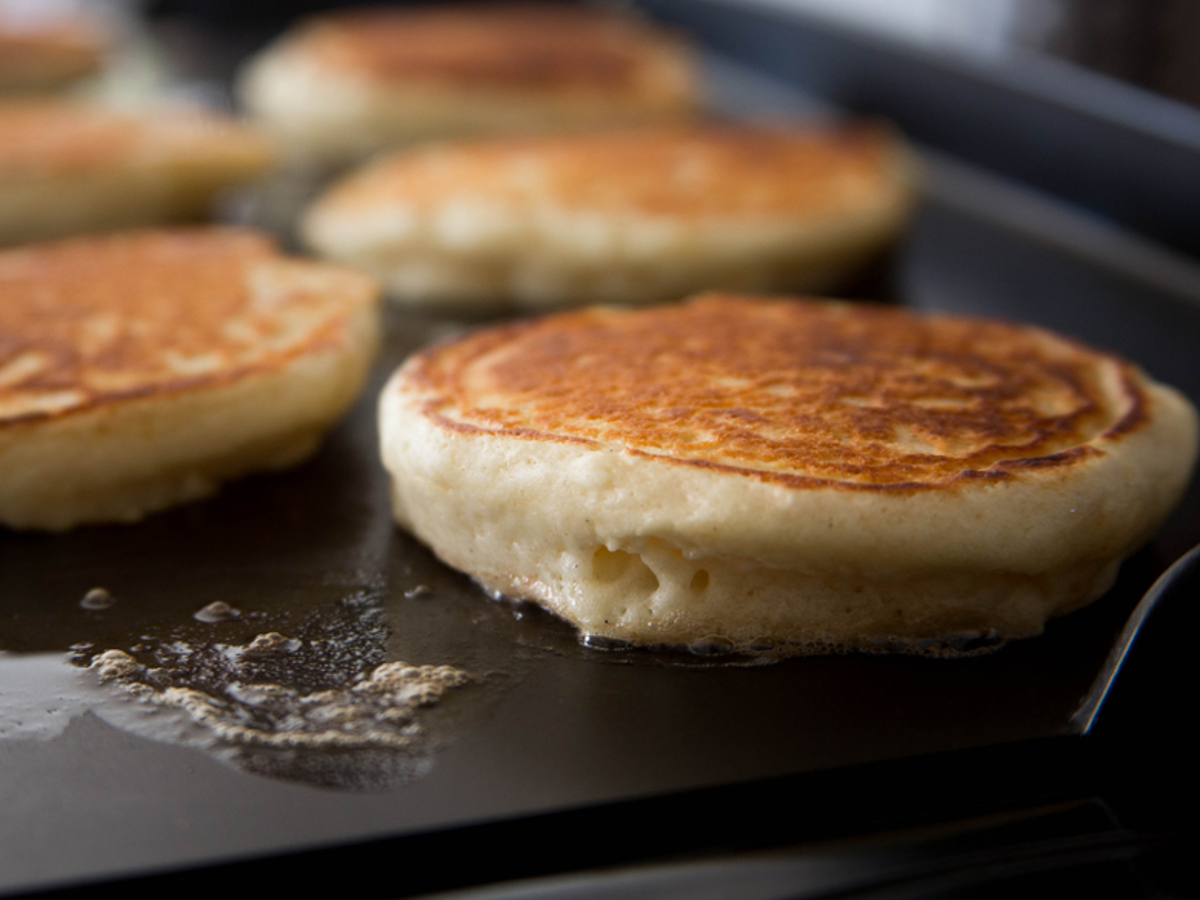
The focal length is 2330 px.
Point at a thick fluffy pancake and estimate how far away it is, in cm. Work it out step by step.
Pixel: (786, 474)
Endpoints: (386, 462), (1180, 480)
Apparent size = sqrt((1180 - 386)**2 + (480 - 462)**2) = 794 px
Real size ~ 10.3 cm
Depth = focal length * real size / apparent size = 2330 * 10.3 / 794 = 30.2 cm
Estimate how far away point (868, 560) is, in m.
0.286
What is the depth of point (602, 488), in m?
0.294
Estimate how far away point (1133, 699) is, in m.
0.276
